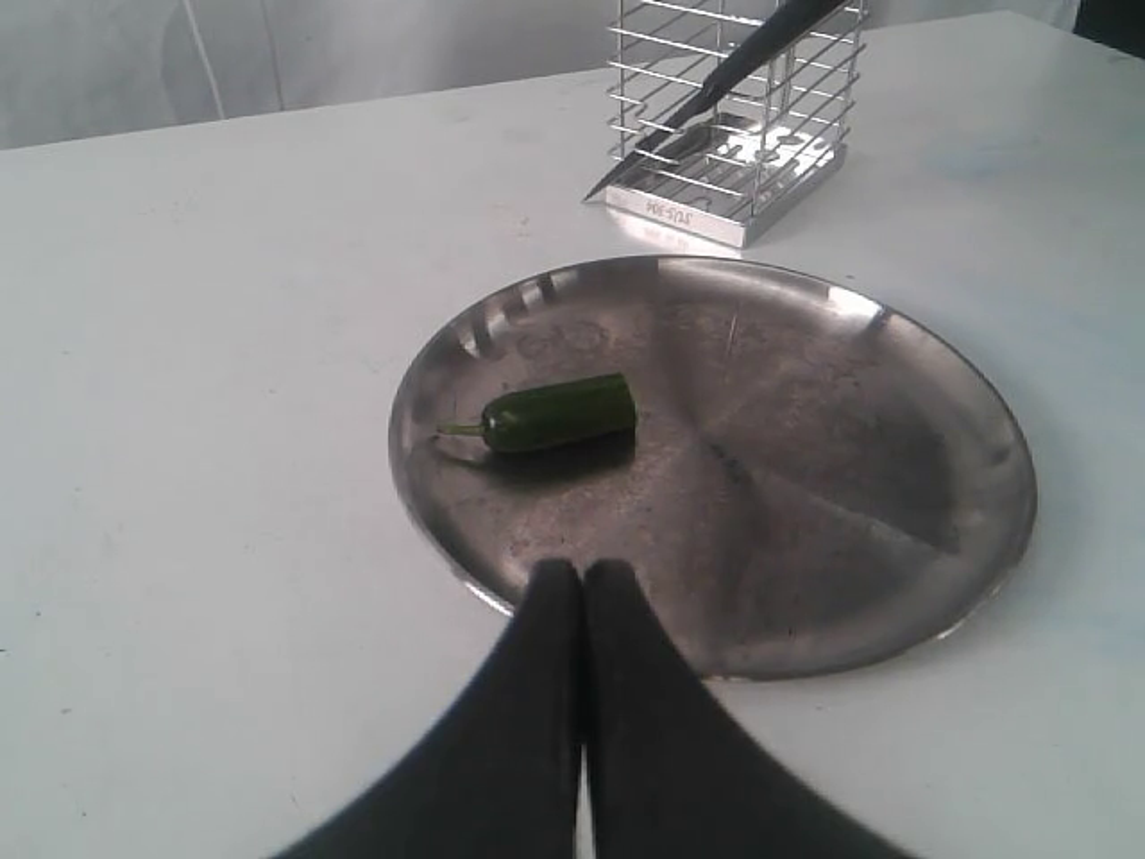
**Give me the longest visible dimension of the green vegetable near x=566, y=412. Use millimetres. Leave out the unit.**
76

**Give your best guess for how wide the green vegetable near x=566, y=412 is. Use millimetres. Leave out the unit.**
26

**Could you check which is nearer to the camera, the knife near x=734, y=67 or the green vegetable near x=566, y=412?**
green vegetable

